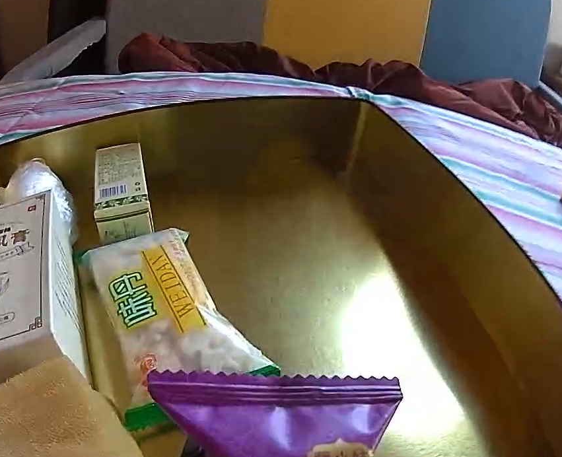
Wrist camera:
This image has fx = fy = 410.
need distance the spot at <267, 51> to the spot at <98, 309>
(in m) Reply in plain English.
The segment joining the spot at <267, 51> and the spot at <98, 309> has a length of 0.46 metres.

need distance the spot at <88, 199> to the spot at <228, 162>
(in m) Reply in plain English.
The segment joining the spot at <88, 199> and the spot at <228, 162> has a length of 0.10 metres.

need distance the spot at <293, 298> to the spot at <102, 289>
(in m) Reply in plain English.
The segment joining the spot at <293, 298> and the spot at <102, 289> has a length of 0.09 metres.

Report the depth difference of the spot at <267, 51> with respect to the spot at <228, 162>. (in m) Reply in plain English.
The distance from the camera to the spot at <267, 51> exceeds that to the spot at <228, 162> by 0.24 metres.

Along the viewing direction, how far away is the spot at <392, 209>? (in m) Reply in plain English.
In this image, the depth of the spot at <392, 209> is roughly 0.27 metres.

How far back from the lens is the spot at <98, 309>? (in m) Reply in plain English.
The camera sees the spot at <98, 309> at a depth of 0.17 metres.

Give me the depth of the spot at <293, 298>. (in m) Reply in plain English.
The image puts the spot at <293, 298> at a depth of 0.20 metres.

